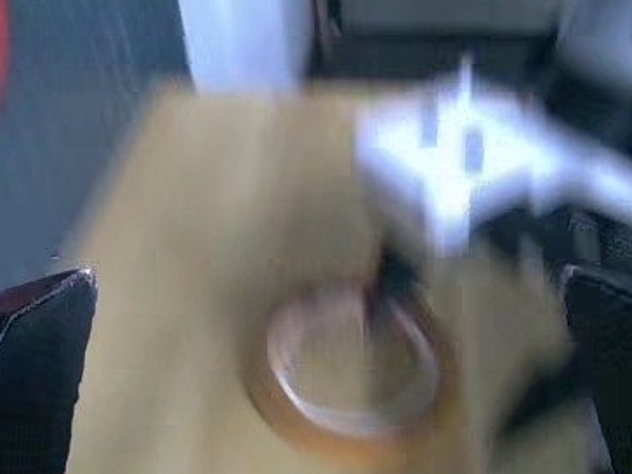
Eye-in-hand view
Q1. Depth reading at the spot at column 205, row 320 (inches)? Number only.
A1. 14.5

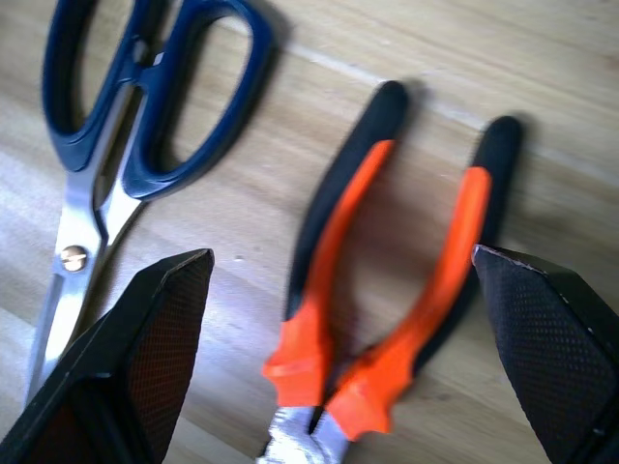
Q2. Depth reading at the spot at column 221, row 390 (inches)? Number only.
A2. 5.4

